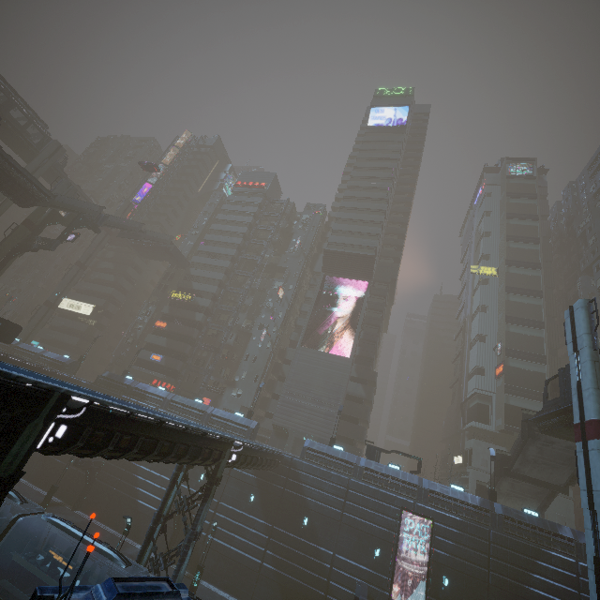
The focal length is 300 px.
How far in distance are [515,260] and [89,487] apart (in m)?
72.6

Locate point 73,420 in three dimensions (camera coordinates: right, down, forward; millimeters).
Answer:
(-7370, 3922, 9766)

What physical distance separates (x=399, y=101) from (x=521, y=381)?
6220cm

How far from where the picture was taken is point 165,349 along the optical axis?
2069 inches

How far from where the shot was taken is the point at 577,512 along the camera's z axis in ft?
159

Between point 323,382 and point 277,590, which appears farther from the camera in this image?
point 323,382

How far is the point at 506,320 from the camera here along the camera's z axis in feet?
165

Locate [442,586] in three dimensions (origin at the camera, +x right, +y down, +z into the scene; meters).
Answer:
(11.57, 23.18, 24.28)

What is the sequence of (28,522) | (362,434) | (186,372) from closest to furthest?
1. (28,522)
2. (362,434)
3. (186,372)

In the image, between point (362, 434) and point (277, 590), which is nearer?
point (277, 590)

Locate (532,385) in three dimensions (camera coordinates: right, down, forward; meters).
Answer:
(34.87, 12.84, 44.91)

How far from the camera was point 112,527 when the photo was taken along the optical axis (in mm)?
31188

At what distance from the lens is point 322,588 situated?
25500 millimetres

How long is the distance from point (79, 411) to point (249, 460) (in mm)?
16674

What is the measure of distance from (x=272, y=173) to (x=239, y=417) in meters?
56.4

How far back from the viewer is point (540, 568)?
928 inches

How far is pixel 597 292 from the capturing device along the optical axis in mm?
51125

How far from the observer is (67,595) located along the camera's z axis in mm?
4609

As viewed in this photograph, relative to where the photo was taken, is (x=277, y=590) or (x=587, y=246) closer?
(x=277, y=590)

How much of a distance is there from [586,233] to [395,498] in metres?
66.9

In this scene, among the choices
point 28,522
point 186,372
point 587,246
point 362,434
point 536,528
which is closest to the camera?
point 28,522

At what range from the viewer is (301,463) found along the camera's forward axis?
1202 inches

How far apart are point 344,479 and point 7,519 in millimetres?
24986
